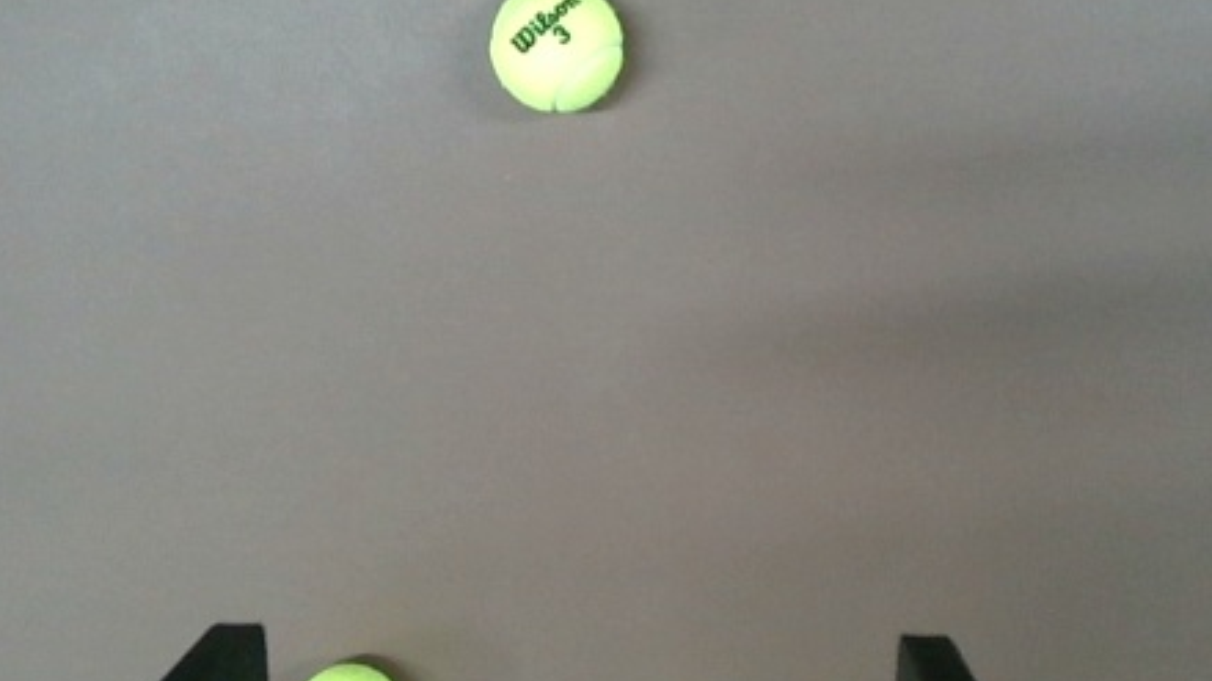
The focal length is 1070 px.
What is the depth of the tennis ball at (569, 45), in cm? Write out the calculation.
Actual size ≈ 6.6 cm
Opposite edges: (491, 45), (621, 45)
Size in pixels = 621 - 491 = 130 px
Depth = focal length · actual size / size in pixels = 1070 · 6.6 / 130 = 54.3 cm
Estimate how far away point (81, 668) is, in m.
0.68
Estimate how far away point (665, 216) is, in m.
0.61
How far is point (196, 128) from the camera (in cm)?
60.8
